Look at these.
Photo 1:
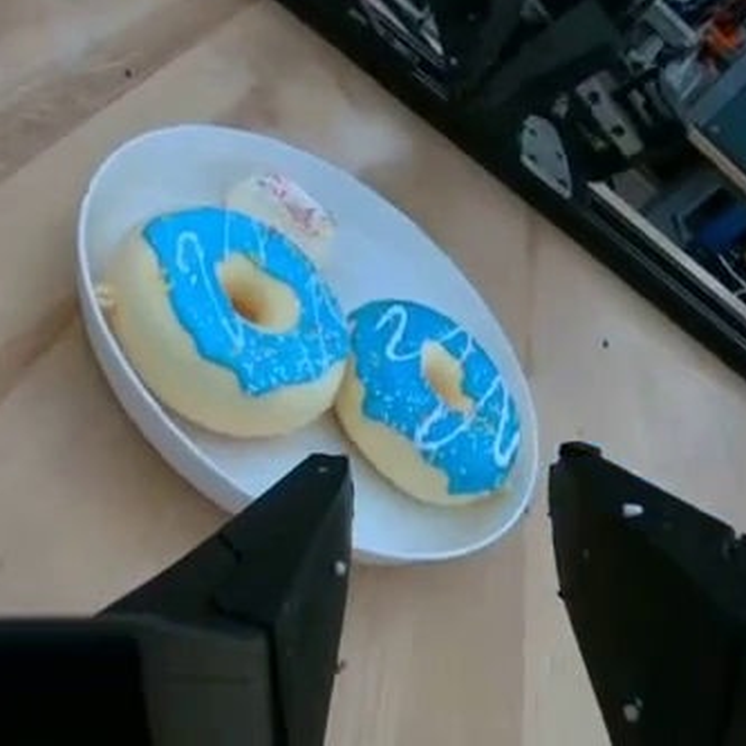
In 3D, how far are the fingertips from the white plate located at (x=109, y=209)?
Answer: 17.3 centimeters.
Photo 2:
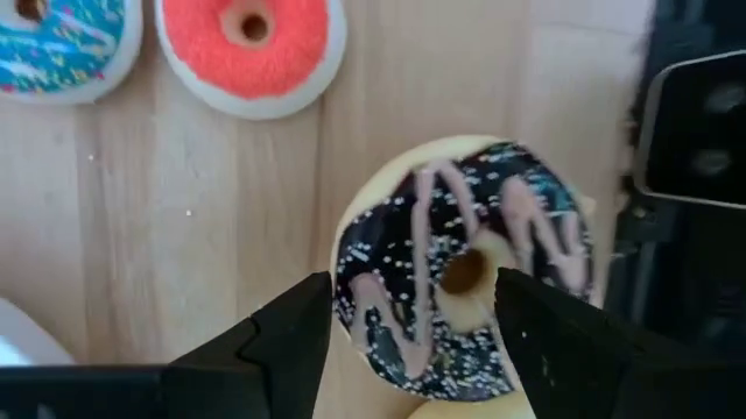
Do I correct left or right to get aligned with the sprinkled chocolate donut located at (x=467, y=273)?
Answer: Right.
